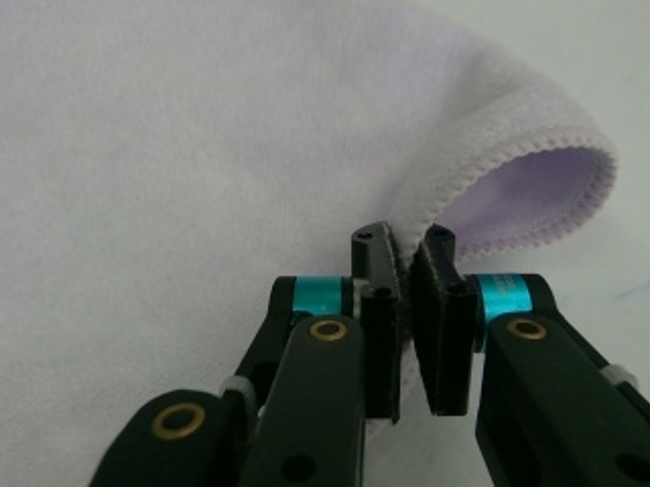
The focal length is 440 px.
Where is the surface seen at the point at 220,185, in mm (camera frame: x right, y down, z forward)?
(-30, -17, 132)

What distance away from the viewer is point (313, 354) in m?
0.07

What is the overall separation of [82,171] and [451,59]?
0.382 feet

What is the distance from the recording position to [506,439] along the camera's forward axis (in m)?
0.07

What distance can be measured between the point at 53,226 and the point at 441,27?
0.13 metres

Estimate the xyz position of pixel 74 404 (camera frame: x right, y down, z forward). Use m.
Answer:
(-0.062, 0.040, 0.112)

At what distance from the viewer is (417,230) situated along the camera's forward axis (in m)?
0.09

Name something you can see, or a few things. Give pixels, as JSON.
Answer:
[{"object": "hem", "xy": [523, 153]}]

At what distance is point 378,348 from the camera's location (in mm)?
80

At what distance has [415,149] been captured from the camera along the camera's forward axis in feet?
0.39

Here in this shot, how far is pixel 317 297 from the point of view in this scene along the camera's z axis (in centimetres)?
8.6

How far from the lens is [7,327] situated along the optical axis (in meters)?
0.12

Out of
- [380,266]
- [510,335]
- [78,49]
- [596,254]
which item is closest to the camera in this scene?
[510,335]

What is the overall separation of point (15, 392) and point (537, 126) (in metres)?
0.14

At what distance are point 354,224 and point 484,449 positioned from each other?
0.06 meters

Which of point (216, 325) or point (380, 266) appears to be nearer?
point (380, 266)

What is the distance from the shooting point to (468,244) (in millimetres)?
99

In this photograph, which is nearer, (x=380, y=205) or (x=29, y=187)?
(x=380, y=205)
